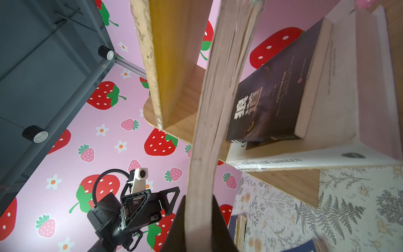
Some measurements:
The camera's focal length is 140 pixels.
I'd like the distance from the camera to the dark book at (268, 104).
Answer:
approx. 0.213 meters
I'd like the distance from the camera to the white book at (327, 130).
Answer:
approx. 0.124 meters
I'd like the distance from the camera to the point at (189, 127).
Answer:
approx. 0.340 meters
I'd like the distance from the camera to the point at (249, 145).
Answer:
approx. 0.255 meters
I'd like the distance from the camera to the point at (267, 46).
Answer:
approx. 0.455 meters
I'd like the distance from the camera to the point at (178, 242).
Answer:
approx. 0.059 meters
